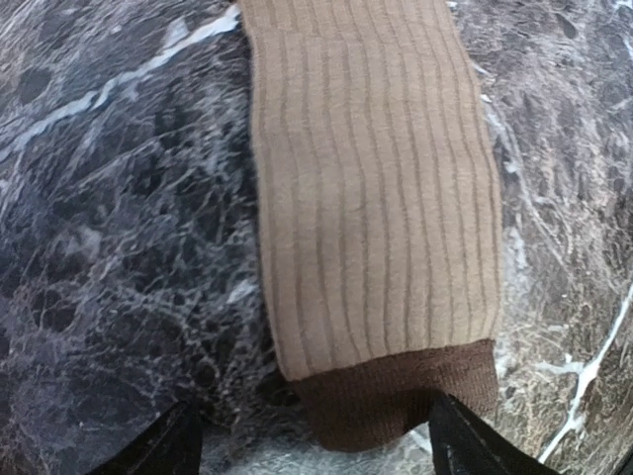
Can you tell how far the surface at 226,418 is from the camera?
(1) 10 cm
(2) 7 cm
1
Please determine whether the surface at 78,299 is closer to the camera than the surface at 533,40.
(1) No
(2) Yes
2
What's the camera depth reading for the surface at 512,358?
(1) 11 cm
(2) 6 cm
1
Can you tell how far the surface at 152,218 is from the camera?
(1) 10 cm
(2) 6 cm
1
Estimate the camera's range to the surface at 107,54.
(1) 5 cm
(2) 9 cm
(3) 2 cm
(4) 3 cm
2
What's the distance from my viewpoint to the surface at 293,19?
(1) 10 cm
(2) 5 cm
1
